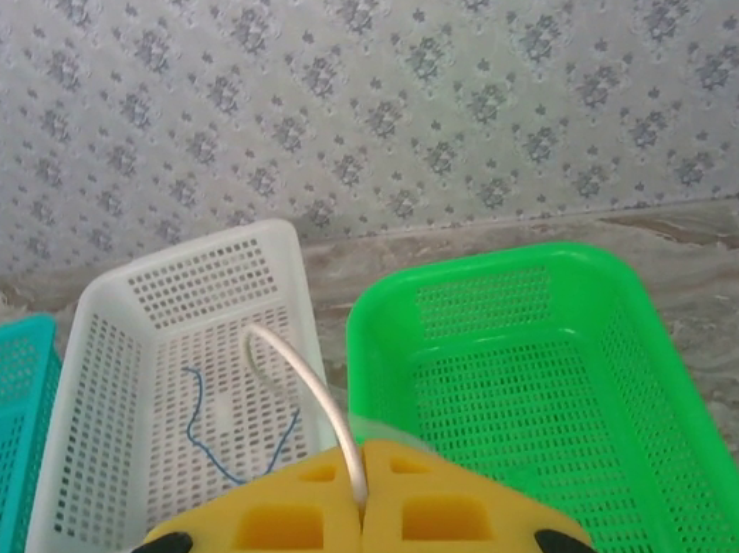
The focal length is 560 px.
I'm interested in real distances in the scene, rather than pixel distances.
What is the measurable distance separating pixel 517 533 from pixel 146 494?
1.912 feet

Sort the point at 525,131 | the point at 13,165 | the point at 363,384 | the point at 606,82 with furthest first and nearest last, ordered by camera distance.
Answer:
the point at 13,165 > the point at 525,131 > the point at 606,82 > the point at 363,384

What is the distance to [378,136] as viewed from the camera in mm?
651

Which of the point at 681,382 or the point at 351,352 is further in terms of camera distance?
the point at 351,352

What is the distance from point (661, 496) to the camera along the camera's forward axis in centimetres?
44.8

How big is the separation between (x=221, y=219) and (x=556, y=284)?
457 millimetres

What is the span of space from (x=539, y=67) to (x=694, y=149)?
21.7cm

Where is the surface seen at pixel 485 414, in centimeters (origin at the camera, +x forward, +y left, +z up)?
(53.7, -11.1, -13.2)

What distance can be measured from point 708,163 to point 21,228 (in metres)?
0.939

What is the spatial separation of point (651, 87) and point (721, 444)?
374 mm

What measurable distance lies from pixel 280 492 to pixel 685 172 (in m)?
0.718

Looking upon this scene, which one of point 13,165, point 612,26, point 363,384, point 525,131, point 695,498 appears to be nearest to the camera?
point 695,498

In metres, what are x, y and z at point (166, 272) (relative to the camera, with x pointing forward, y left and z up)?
(0.656, 0.243, 0.004)

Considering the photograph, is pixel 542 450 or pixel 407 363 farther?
pixel 407 363

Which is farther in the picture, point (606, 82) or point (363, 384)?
point (606, 82)

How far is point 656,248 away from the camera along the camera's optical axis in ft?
2.092

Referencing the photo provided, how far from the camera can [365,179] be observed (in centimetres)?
69.9

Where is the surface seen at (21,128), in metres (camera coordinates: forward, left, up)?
(0.677, 0.439, 0.187)

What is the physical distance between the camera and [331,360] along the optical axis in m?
0.627

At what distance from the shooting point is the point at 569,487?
47.7 cm

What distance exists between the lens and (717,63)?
55.7 centimetres

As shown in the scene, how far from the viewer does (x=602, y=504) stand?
18.24 inches

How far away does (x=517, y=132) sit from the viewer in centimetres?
63.4
